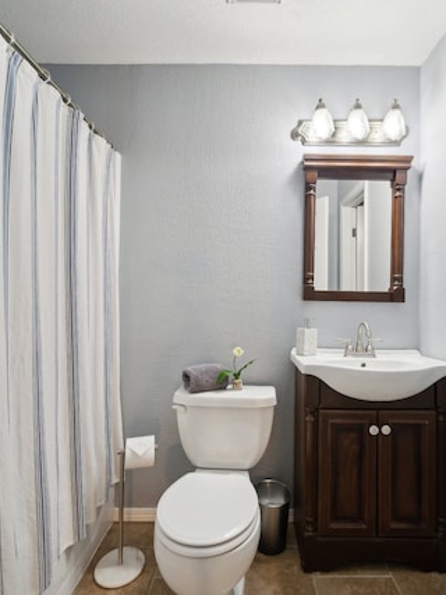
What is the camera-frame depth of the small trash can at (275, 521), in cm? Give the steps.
Edge pixels: (272, 478), (276, 555)
True size parallel to the image plane ≈ 34.7 cm
Size in pixels = √((276 - 272)² + (555 - 478)²) = 77 px
Focal length ≈ 400 px
Depth = focal length · true size / size in pixels = 400 · 34.7 / 77 = 180.3 cm
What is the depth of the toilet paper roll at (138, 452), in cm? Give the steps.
Edge pixels: (140, 436), (140, 468)
True size parallel to the image plane ≈ 13.7 cm
Size in pixels = 468 - 436 = 32 px
Depth = focal length · true size / size in pixels = 400 · 13.7 / 32 = 171.2 cm
